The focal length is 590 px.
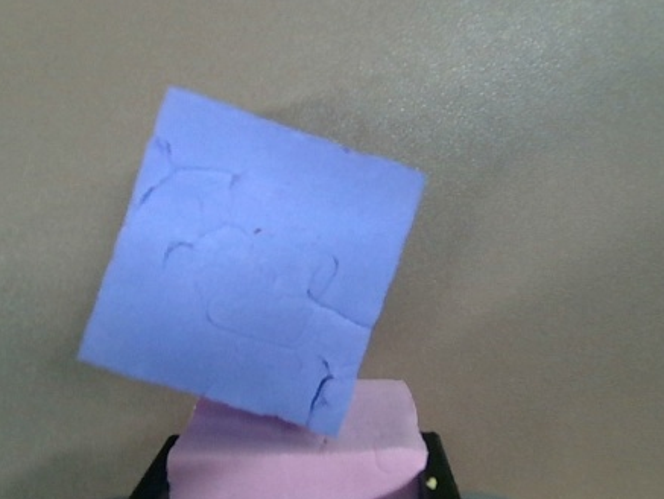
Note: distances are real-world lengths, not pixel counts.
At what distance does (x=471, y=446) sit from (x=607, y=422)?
0.155ft

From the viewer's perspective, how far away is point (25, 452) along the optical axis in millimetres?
186

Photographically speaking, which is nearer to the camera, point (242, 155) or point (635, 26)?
point (242, 155)

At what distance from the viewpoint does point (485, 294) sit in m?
0.191

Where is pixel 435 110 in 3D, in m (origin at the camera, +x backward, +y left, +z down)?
(-0.186, -0.033, -0.044)

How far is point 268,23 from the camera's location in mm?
181

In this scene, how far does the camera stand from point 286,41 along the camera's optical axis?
0.182 m

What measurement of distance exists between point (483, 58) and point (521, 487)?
0.466 feet

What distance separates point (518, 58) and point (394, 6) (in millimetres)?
43

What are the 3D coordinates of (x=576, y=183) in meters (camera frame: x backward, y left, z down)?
(-0.190, -0.080, -0.022)

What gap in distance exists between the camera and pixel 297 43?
7.17 inches

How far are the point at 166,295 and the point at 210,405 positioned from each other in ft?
0.129

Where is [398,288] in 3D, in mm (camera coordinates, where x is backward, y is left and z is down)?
(-189, -22, 12)

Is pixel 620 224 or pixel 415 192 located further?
pixel 620 224

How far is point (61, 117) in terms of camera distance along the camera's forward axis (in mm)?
180

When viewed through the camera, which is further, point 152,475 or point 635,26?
point 635,26

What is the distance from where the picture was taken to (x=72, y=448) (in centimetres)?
18.6

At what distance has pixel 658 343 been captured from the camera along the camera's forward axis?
0.196 metres

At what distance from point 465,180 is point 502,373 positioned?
0.065 metres

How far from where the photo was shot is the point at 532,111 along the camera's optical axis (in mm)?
188

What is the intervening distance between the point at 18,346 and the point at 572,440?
18.2 cm
